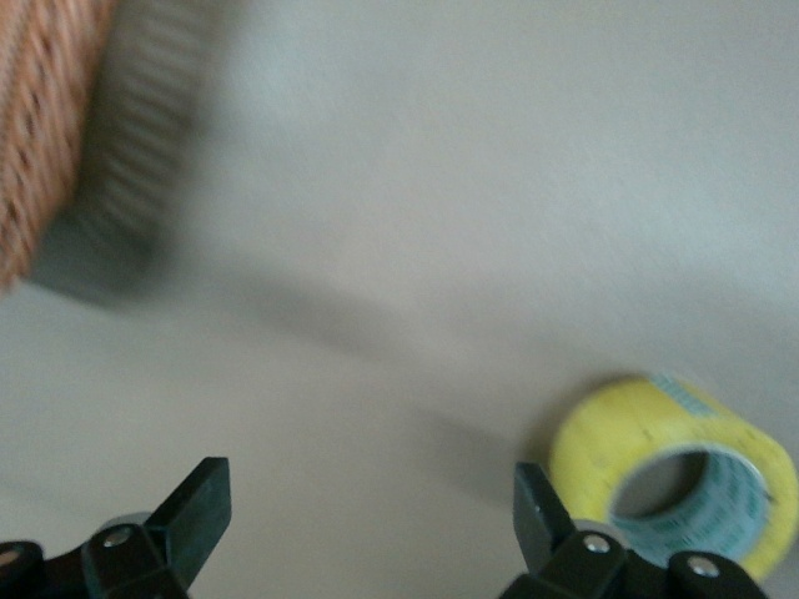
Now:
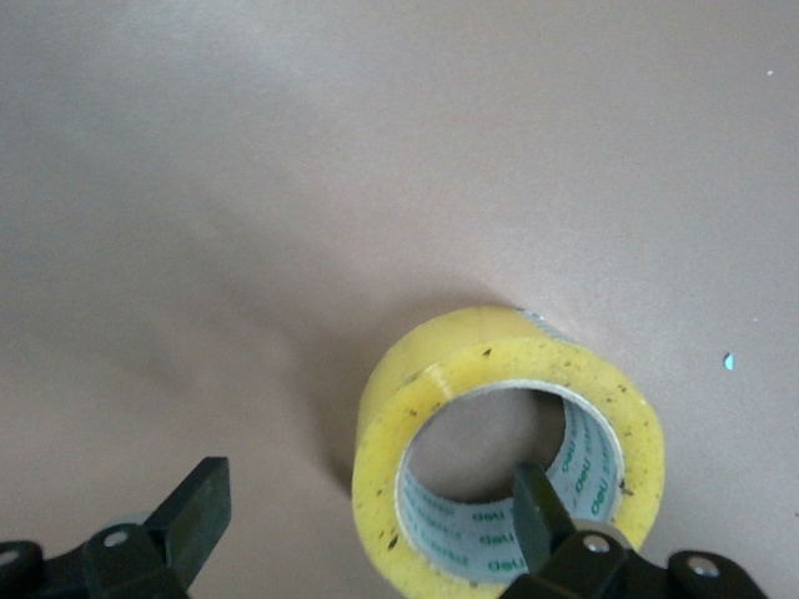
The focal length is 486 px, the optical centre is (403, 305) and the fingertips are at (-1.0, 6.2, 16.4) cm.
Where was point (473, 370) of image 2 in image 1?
[643, 451]
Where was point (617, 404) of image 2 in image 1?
[748, 444]
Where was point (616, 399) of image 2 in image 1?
[746, 442]
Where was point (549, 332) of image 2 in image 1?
[682, 401]
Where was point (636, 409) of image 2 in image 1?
[763, 445]
